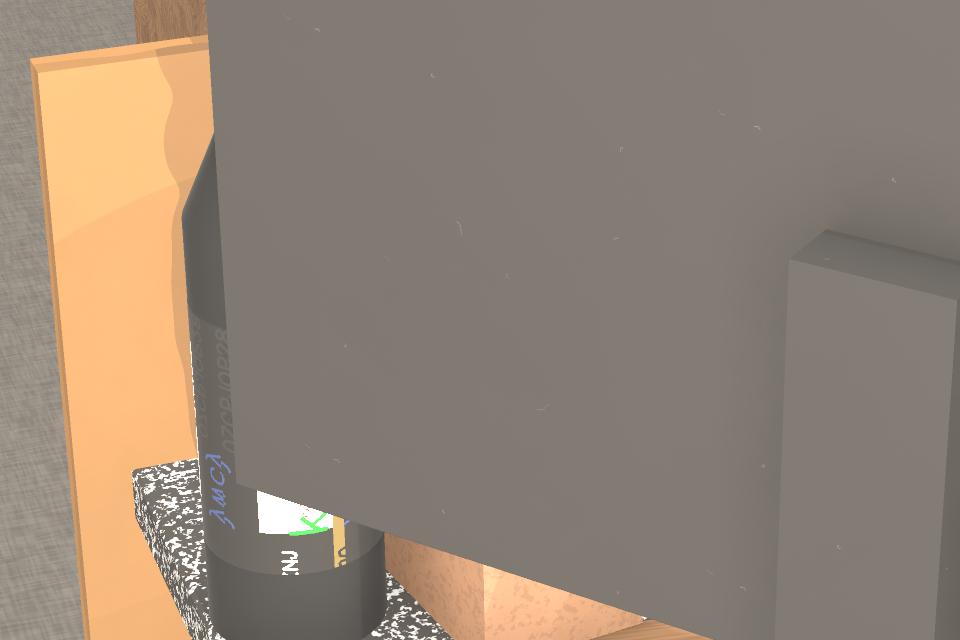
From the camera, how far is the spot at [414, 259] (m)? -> ~0.960 m
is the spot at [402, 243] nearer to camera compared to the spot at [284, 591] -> yes
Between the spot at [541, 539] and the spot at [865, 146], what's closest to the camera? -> the spot at [865, 146]
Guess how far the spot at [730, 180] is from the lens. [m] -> ~0.875 m
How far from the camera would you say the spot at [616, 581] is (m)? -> ~0.967 m
